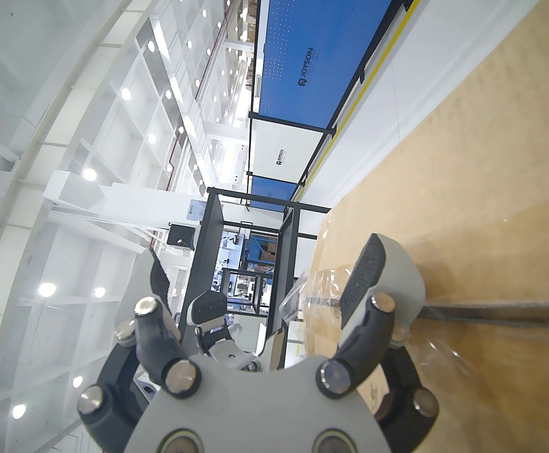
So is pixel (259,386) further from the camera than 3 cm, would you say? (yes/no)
Yes
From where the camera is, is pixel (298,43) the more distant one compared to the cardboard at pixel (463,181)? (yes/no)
Yes
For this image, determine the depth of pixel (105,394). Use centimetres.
Estimated at 6.4 cm.
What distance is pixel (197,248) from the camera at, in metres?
I'd estimate 0.736 m.
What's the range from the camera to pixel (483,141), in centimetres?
Estimated at 9.5 cm.
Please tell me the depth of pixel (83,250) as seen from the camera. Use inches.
Looks like 147.4 in.
